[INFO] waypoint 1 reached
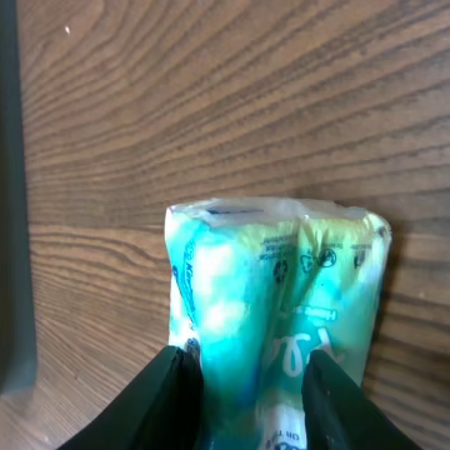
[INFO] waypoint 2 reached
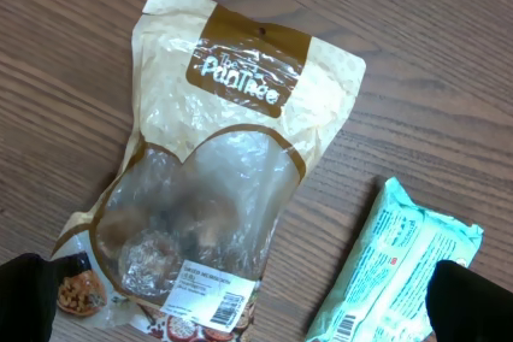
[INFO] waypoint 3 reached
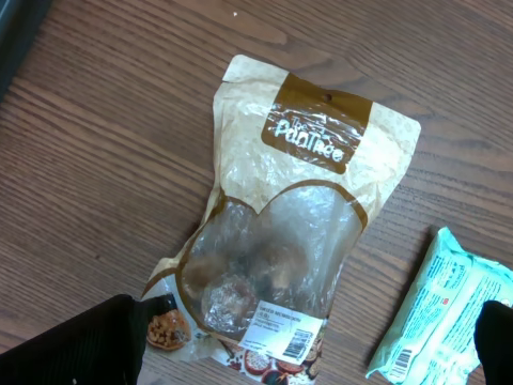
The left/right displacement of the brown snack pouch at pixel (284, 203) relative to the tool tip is 1.6 centimetres left.
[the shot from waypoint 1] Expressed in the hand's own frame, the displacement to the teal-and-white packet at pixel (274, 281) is 0.7 centimetres right, 2.6 centimetres up and 0.2 centimetres back.
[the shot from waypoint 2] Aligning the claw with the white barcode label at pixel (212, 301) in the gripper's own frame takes 1.5 centimetres left and 12.1 centimetres down.
